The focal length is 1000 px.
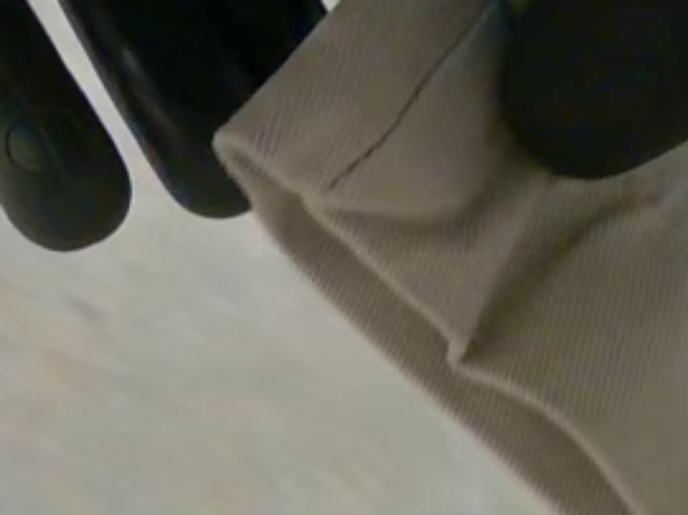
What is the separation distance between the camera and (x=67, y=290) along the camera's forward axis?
635mm

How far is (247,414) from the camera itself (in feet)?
1.861

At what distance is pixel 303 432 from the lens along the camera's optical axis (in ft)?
1.816

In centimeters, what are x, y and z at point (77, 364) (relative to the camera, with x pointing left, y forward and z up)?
(16.4, 61.2, -6.5)

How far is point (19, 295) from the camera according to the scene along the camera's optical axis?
64.5 centimetres

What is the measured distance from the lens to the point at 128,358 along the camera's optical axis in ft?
1.980

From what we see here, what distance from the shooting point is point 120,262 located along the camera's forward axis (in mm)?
633

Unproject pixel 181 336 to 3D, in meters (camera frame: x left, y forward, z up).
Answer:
(0.098, 0.599, -0.047)

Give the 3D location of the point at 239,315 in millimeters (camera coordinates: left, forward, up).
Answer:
(62, 593, -34)

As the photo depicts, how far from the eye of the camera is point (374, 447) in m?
0.538

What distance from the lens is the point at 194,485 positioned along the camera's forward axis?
22.00 inches

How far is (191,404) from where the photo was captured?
57.9 cm
